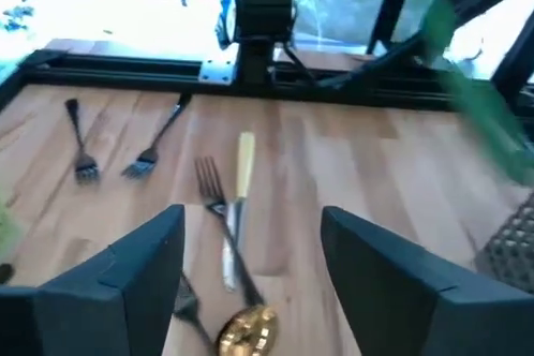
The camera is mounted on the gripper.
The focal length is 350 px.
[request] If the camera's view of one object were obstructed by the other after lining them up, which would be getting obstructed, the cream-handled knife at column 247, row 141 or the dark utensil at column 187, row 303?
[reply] The cream-handled knife
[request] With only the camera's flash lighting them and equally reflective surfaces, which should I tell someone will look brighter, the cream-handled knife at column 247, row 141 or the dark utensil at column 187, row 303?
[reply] The dark utensil
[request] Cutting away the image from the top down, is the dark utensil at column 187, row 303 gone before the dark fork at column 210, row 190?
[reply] No
